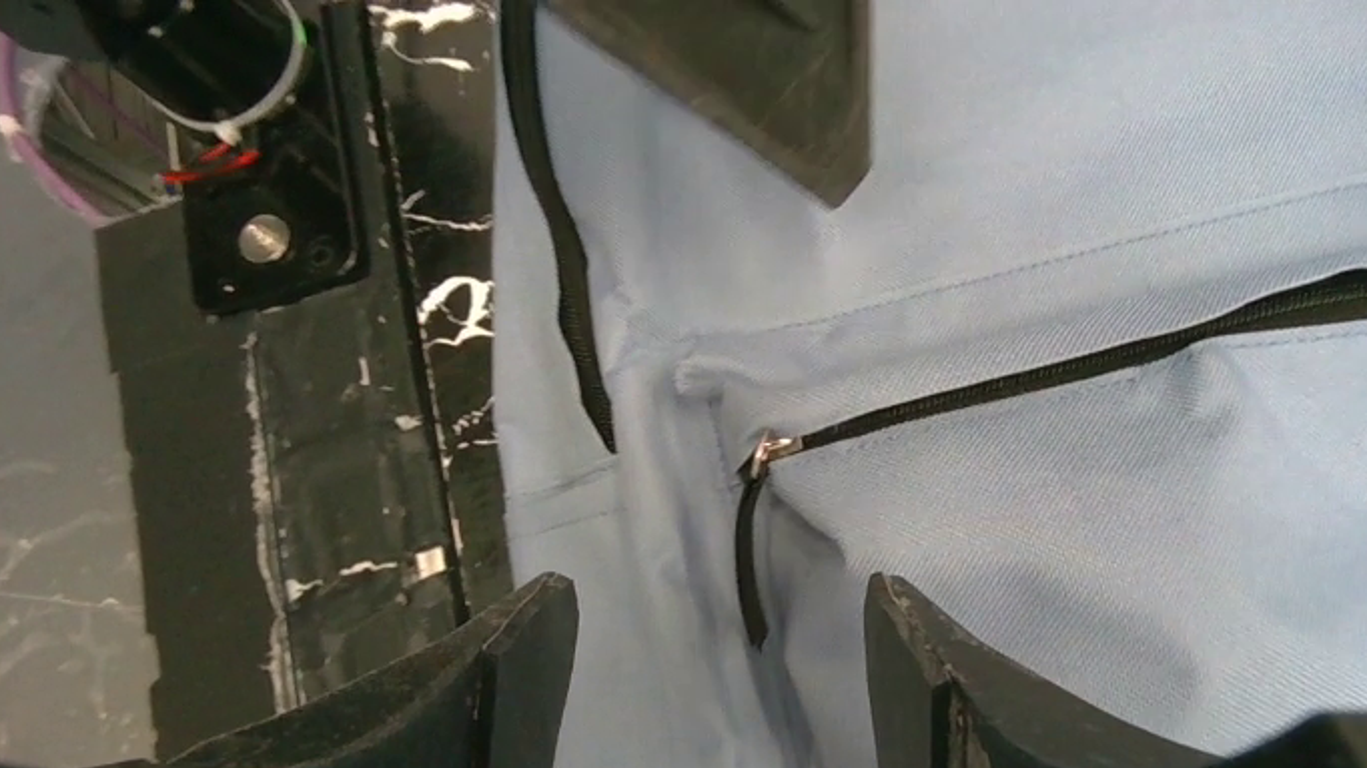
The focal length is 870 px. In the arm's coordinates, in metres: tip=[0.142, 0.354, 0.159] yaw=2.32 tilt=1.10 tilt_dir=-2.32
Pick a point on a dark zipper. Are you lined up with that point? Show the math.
Dark zipper: pixel (1363, 295)
Spot straight below the gripper: (769, 622)
Error right in the image: about 0.149 m
Error up in the image: about 0.075 m
Image right, in the arm's axes = (cos(yaw), sin(yaw)) = (cos(2.32), sin(2.32)) = (-0.681, 0.732)
Image up, in the arm's axes = (-sin(yaw), cos(yaw)) = (-0.732, -0.681)
Move = error right * image right + error up * image up = 0.149 * (-0.681, 0.732) + 0.075 * (-0.732, -0.681) = (-0.156, 0.058) m
New position = tip + move = (0.142, 0.354) + (-0.156, 0.058) = (-0.014, 0.412) m
Length of the move = sqrt((-0.156)^2 + 0.058^2) = 0.166 m
Lined up (within 0.02 m)? 0.166 >= 0.02, so no
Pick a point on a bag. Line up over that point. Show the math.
Bag: pixel (1157, 381)
Spot straight below the gripper: (769, 622)
Error right in the image: about 0.098 m
Error up in the image: about 0.055 m
Image right, in the arm's axes = (cos(yaw), sin(yaw)) = (cos(2.32), sin(2.32)) = (-0.681, 0.732)
Image up, in the arm's axes = (-sin(yaw), cos(yaw)) = (-0.732, -0.681)
Move = error right * image right + error up * image up = 0.098 * (-0.681, 0.732) + 0.055 * (-0.732, -0.681) = (-0.107, 0.034) m
New position = tip + move = (0.142, 0.354) + (-0.107, 0.034) = (0.035, 0.388) m
Length of the move = sqrt((-0.107)^2 + 0.034^2) = 0.112 m
Lined up before moving (within 0.02 m)? 0.112 >= 0.02, so no
